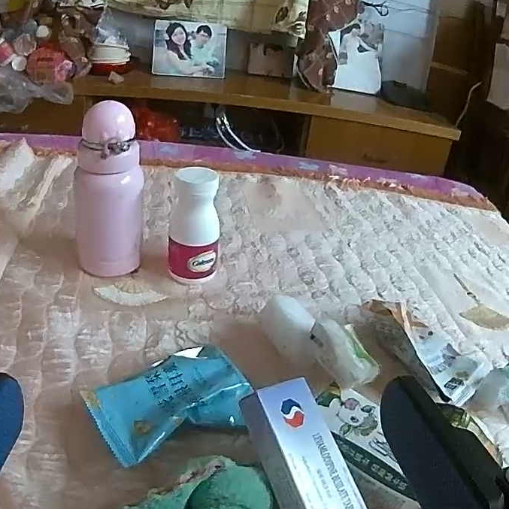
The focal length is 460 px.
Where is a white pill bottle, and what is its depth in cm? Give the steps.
Location: (194, 227)
Endpoints: (192, 281), (197, 167)
Apparent span = sqrt((197 - 192)**2 + (281 - 167)**2) = 114 px
Real span ~ 10.8 cm
Distance = focal length * real span / apparent span = 460 * 10.8 / 114 = 43.6 cm
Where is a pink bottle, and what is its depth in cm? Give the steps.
Location: (109, 193)
Endpoints: (73, 189), (142, 189)
Apparent span = 142 - 73 = 69 px
Real span ~ 6.3 cm
Distance = focal length * real span / apparent span = 460 * 6.3 / 69 = 42.0 cm
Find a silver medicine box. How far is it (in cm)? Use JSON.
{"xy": [303, 464], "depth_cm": 23.7}
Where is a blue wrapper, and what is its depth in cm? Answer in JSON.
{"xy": [160, 407], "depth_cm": 29.9}
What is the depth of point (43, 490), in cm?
25.0
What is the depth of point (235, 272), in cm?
47.2
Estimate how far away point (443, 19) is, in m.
1.429
